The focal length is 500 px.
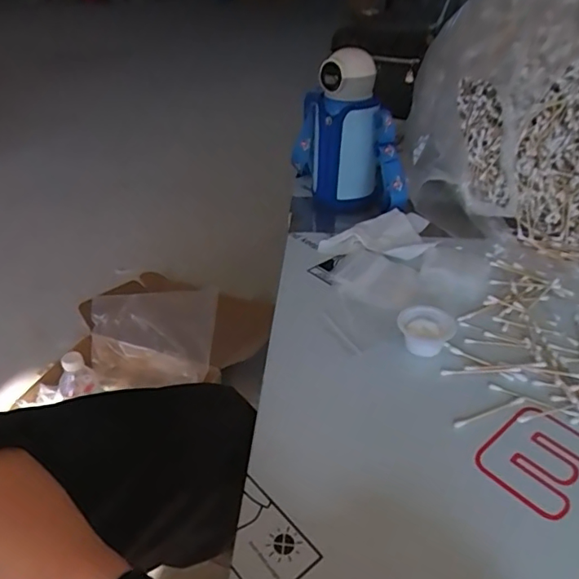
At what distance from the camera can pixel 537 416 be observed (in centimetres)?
42.3

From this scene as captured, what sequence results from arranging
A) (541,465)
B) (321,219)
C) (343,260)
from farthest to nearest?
(321,219)
(343,260)
(541,465)

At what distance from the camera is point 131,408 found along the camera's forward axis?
0.42 metres

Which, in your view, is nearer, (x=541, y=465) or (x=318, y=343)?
(x=541, y=465)

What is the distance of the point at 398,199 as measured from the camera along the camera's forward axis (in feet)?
2.32

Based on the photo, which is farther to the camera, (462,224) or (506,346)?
(462,224)

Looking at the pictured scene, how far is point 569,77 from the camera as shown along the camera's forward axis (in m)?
0.59

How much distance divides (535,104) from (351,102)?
222 mm

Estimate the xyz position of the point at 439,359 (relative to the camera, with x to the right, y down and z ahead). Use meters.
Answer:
(0.142, 0.066, 0.477)

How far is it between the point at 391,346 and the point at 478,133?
34.4cm

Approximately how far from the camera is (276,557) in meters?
0.33

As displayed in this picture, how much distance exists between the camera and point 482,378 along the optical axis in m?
0.46

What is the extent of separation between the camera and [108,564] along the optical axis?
0.806 ft

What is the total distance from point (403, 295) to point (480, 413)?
0.16 m

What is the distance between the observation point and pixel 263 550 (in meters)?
0.34

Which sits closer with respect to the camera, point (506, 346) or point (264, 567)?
point (264, 567)

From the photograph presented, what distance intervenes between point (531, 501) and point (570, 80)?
0.49 meters

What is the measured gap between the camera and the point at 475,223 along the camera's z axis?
2.203ft

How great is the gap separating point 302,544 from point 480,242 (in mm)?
444

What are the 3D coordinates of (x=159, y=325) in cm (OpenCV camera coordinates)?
(-27.3, 7.6, 105.8)

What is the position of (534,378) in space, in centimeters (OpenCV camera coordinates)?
(22.1, 8.1, 45.5)

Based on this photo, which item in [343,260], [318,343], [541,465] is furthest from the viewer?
[343,260]

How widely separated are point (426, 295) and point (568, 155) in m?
0.28
